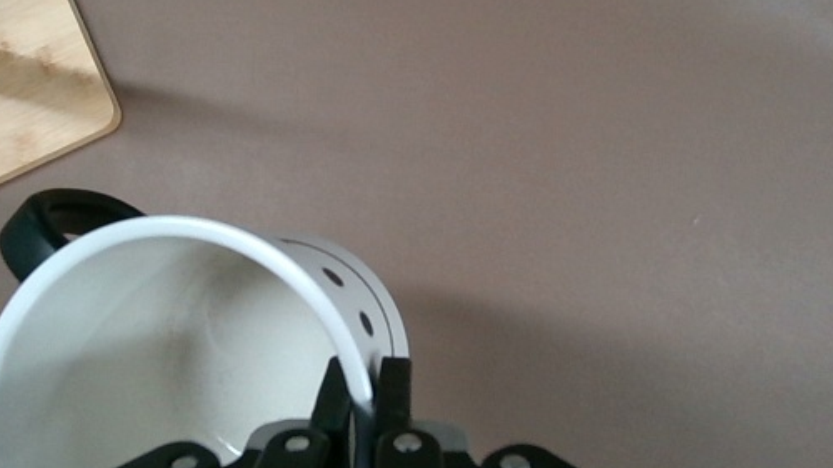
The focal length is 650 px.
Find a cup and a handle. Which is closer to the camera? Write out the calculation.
Cup: at (179, 383), depth ≈ 20.1 cm
Handle: at (59, 225), depth ≈ 17.9 cm
Depths: 17.9 < 20.1
Closer to the camera: handle
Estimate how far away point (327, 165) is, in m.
0.436
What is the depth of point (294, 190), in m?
0.434
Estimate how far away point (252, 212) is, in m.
0.432
